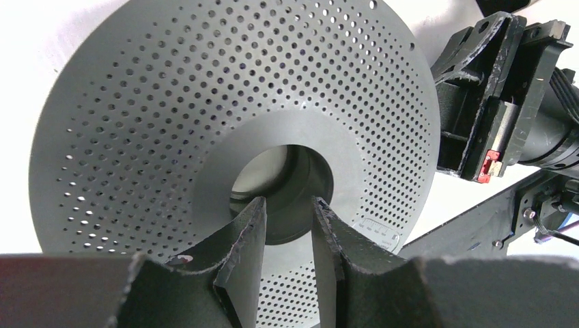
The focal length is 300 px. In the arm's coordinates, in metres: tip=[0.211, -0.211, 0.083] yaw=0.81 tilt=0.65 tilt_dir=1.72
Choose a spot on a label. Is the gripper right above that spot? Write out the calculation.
Label: at (373, 229)
Where the gripper would land: (260, 176)
Offset right in the picture: about 0.058 m
Offset up in the picture: about -0.029 m
Picture right, in the arm's axes = (cos(yaw), sin(yaw)) = (cos(0.81), sin(0.81)) = (0.689, 0.724)
Picture up, in the arm's axes = (-sin(yaw), cos(yaw)) = (-0.724, 0.689)
Move = offset right * picture right + offset up * picture up = 0.058 * (0.689, 0.724) + (-0.029) * (-0.724, 0.689) = (0.061, 0.022) m
New position = tip + move = (0.211, -0.211) + (0.061, 0.022) = (0.272, -0.189) m
Distance to move = sqrt(0.061^2 + 0.022^2) = 0.065 m
Lined up (within 0.02 m)? 0.065 >= 0.02, so no
